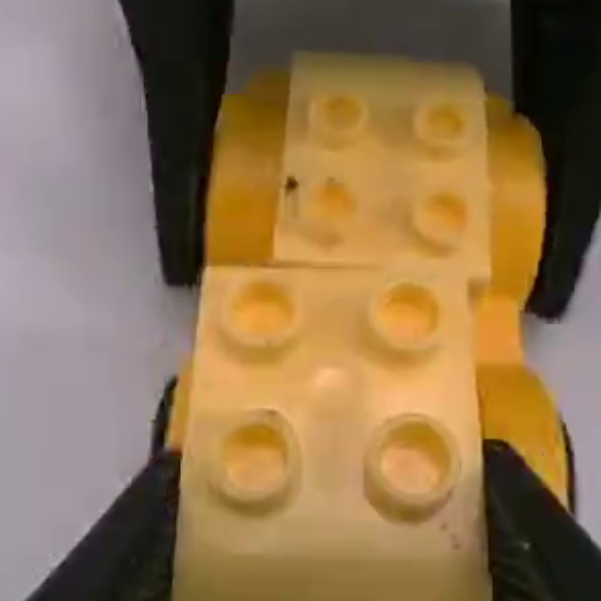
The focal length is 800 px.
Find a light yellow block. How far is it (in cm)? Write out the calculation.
Location: (333, 509)
Edges: (181, 476), (481, 476)
Size in pixels = 481 - 181 = 300 px
Actual size ≈ 3.2 cm
Depth = focal length * actual size / size in pixels = 800 * 3.2 / 300 = 8.5 cm
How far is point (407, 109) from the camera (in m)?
0.13
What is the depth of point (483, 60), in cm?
18.5
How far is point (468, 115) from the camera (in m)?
0.13
